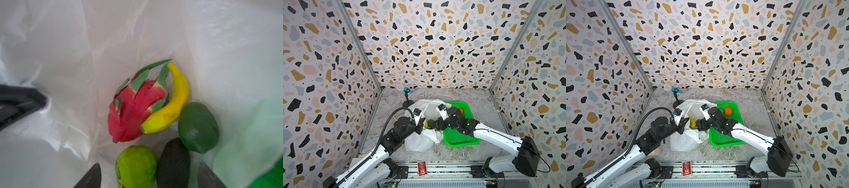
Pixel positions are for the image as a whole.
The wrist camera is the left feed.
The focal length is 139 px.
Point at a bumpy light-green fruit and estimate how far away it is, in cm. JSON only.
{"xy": [136, 169], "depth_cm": 21.5}
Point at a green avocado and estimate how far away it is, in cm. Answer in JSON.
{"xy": [197, 127], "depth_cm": 21.2}
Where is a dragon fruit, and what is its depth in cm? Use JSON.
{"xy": [132, 114], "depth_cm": 23.8}
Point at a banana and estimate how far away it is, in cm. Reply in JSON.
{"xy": [170, 106], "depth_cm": 25.1}
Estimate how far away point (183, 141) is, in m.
0.224
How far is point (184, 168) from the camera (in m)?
0.213
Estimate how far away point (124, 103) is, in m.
0.243
